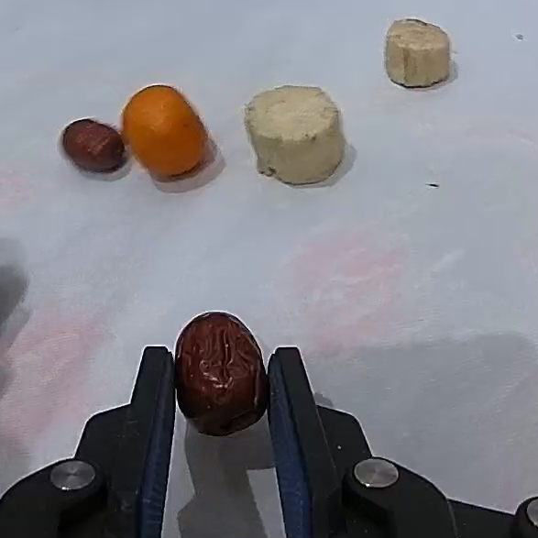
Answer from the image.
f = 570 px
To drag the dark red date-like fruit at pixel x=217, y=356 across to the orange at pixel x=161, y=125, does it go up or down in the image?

Up

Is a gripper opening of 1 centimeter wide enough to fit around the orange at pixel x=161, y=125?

No

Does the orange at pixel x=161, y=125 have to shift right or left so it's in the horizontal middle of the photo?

Right

